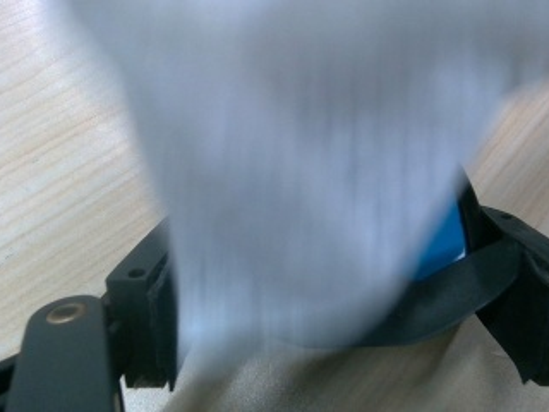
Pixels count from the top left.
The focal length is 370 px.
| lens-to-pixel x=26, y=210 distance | 5 inches |
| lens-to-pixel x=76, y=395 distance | 2 inches |
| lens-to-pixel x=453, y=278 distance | 3 inches |
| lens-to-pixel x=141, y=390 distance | 3 inches |
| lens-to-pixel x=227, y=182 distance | 3 inches |
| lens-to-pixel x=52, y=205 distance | 5 inches |
